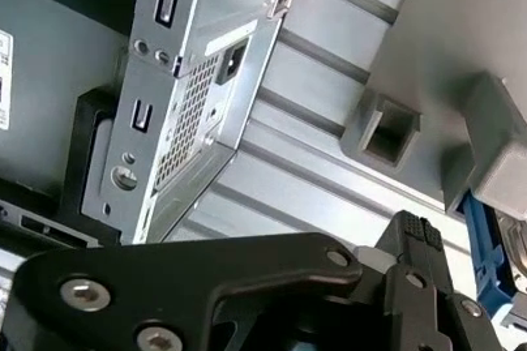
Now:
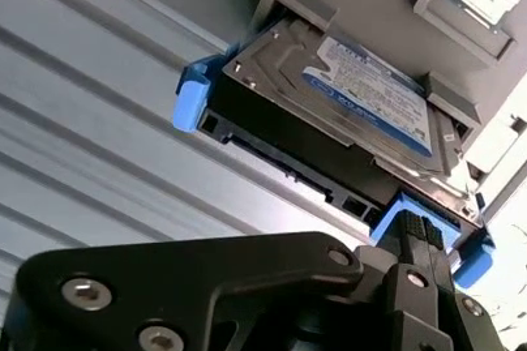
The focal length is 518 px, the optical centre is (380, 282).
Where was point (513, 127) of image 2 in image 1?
out of view
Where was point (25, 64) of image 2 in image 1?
[256, 216]
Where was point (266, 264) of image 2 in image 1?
on the gripper
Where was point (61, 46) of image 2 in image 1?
[286, 202]
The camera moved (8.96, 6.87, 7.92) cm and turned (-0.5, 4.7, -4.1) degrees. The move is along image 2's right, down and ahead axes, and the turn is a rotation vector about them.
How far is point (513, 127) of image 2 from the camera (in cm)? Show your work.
Match in image 1: out of view, so can't triangulate
Estimated depth ≈ 32.0 cm
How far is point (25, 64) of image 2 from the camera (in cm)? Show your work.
Match in image 1: (256, 216)
Lens distortion: too large to triangulate
Estimated depth ≈ 30.4 cm
